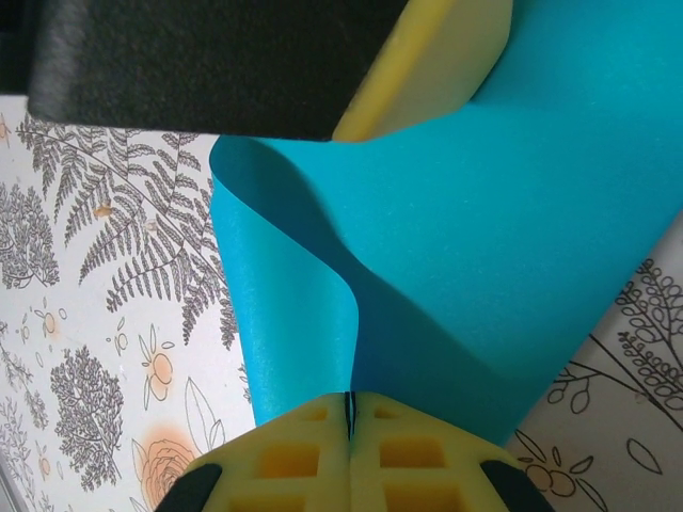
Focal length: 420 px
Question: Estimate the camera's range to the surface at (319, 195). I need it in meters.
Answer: 0.101

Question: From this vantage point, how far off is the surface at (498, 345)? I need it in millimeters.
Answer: 82

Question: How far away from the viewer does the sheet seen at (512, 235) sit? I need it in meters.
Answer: 0.079

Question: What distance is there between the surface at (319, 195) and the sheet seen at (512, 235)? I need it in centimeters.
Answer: 4.5

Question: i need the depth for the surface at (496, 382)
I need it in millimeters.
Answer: 83

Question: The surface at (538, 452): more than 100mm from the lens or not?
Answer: no

